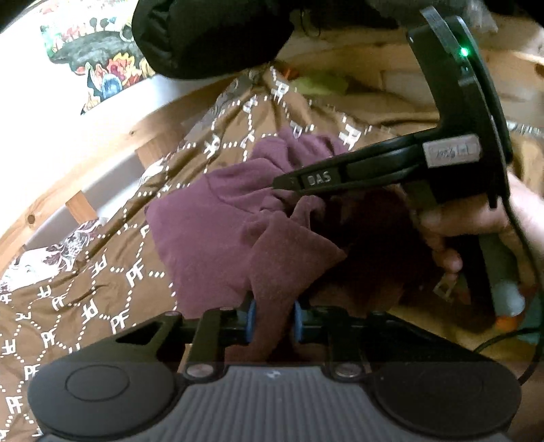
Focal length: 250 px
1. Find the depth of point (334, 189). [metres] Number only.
0.148
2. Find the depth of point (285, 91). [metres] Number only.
0.331
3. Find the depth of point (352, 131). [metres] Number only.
0.313
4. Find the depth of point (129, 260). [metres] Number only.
0.306
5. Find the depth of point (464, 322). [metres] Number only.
0.141
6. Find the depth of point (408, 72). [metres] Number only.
0.324
